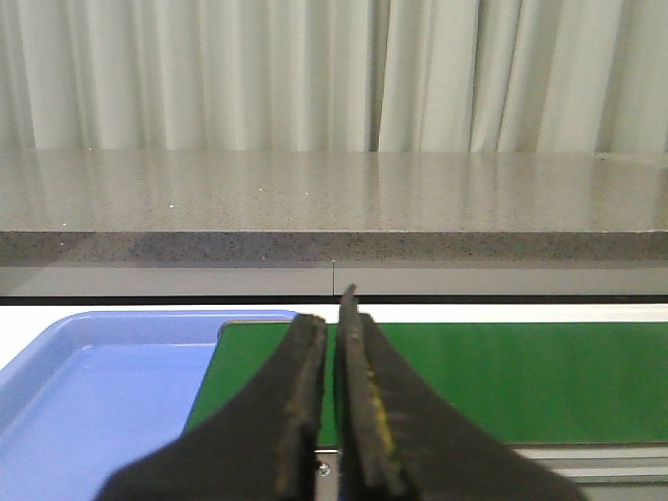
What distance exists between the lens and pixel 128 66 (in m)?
1.085

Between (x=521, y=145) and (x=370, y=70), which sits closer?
(x=370, y=70)

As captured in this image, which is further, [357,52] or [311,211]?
[357,52]

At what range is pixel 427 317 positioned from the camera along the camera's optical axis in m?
0.605

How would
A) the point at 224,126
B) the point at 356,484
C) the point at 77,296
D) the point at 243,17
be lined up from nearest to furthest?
the point at 356,484, the point at 77,296, the point at 243,17, the point at 224,126

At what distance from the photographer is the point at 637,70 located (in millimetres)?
1163

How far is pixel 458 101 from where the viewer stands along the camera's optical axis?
1141 mm

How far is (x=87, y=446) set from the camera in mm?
393

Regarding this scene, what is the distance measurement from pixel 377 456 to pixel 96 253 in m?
0.615

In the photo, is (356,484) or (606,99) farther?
(606,99)

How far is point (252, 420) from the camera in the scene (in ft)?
0.230

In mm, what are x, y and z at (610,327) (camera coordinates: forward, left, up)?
(435, -232, -84)

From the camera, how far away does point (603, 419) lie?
0.324 metres

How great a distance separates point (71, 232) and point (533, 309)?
0.556 m

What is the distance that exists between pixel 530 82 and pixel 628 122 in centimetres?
27.0

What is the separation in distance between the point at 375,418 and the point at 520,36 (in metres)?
1.171

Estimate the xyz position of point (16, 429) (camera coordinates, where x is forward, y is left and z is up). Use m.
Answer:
(0.409, 0.253, -0.161)

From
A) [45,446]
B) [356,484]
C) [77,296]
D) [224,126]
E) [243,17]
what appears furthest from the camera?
[224,126]

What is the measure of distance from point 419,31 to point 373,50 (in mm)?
103

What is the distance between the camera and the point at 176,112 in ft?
3.681

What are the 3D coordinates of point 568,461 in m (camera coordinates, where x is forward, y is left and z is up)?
(0.303, -0.137, -0.137)

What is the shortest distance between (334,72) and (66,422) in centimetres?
86.9

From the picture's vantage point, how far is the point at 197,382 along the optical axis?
0.470 meters
